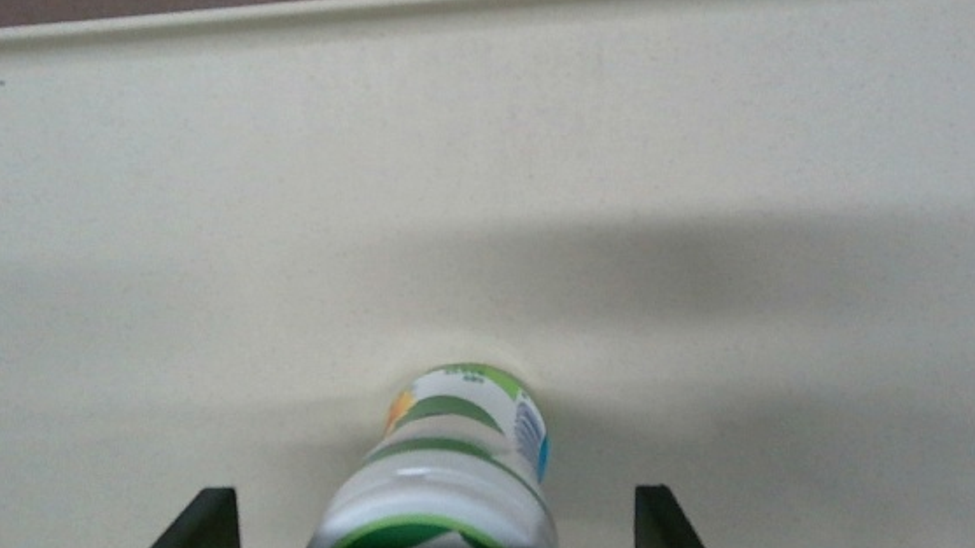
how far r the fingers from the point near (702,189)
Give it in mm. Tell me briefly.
113 millimetres away.
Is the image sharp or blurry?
Blurry
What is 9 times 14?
9 times 14 is 126.
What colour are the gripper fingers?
Black
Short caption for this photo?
Container between dark gripper fingers
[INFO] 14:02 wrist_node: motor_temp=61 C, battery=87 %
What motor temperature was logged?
The logged motor temperature was 61 C.
